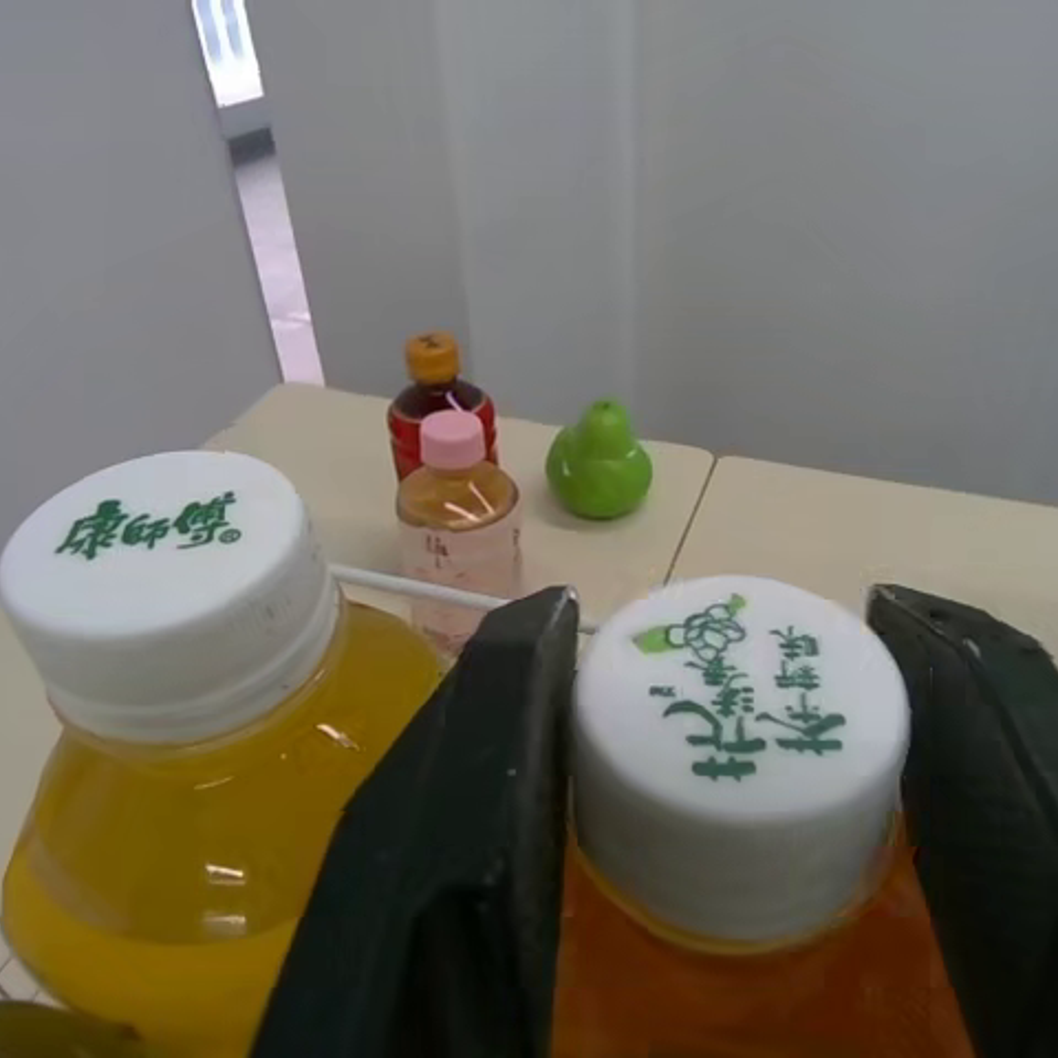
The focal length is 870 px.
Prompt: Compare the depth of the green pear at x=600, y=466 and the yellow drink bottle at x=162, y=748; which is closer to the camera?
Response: yellow drink bottle

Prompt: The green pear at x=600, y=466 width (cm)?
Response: 6.9

